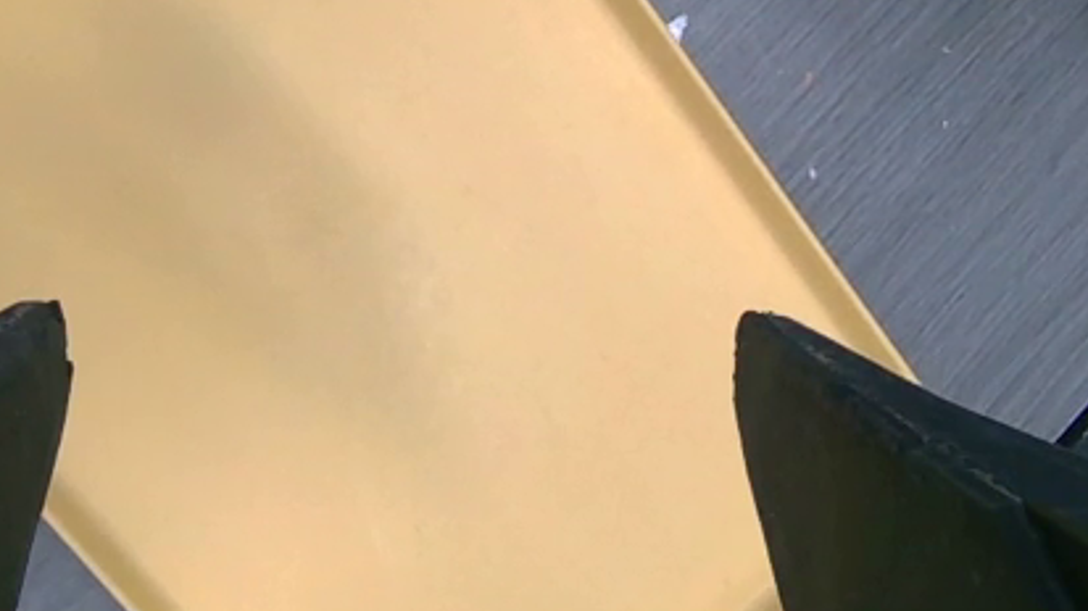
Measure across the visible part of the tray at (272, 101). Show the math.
Real size ≈ 22.4 cm
Edges: (59, 529), (692, 69)
Size in pixels = √((692 - 59)² + (529 - 69)²) = 782 px
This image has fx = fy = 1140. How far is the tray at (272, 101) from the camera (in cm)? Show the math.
Depth = focal length × real size / size in pixels = 1140 × 22.4 / 782 = 32.7 cm
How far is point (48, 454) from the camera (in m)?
0.142
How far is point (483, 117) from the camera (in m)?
0.335
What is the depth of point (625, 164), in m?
0.344
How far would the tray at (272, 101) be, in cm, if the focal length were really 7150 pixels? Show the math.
Depth = focal length × real size / size in pixels = 7150 × 22.4 / 782 = 204.8 cm
